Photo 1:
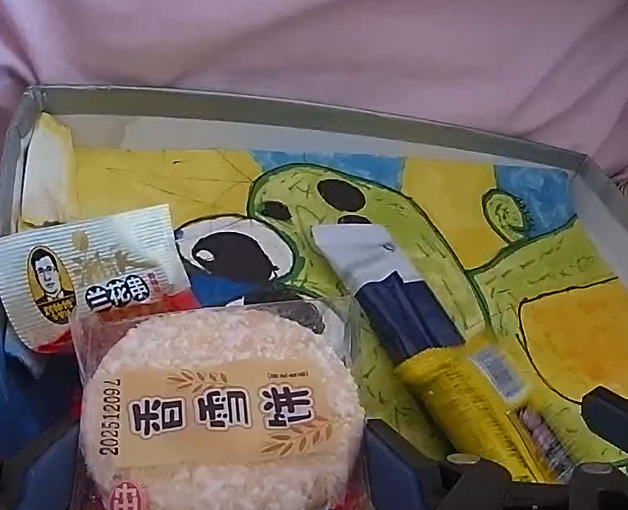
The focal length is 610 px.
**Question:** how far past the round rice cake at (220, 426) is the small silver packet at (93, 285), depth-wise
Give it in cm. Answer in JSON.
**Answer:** {"answer_cm": 6.4}

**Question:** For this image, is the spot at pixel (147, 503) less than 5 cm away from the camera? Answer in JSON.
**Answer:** {"answer": false}

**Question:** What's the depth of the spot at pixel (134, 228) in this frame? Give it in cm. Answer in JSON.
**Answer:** {"answer_cm": 22.0}

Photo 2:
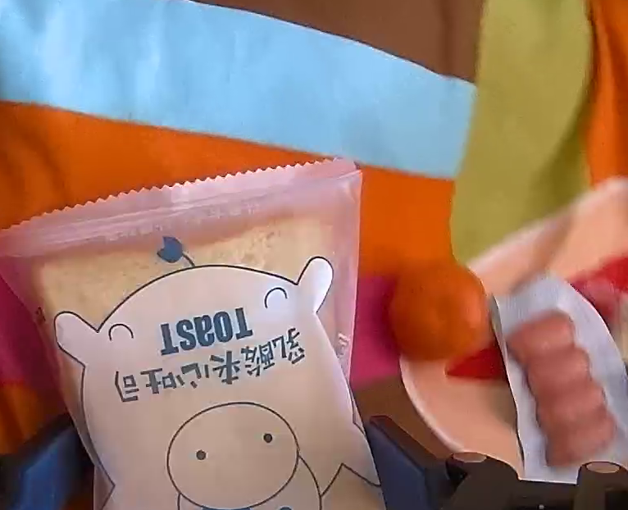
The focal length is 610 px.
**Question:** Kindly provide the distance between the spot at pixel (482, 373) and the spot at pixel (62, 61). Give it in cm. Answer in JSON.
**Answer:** {"answer_cm": 18.5}

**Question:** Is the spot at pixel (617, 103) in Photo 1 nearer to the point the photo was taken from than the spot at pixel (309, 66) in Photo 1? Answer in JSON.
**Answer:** {"answer": false}

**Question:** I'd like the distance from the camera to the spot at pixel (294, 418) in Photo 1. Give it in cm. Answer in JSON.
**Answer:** {"answer_cm": 13.2}

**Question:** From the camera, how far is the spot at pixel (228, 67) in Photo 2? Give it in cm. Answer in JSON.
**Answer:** {"answer_cm": 18.5}

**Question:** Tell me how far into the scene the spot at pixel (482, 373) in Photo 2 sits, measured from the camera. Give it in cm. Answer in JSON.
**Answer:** {"answer_cm": 23.2}

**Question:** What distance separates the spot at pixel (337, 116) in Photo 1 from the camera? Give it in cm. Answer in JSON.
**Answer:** {"answer_cm": 31.3}

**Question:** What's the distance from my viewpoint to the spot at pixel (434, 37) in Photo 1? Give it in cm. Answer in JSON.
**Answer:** {"answer_cm": 31.4}

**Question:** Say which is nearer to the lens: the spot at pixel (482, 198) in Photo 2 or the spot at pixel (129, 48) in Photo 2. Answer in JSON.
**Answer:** {"answer": "spot at pixel (129, 48) in Photo 2"}

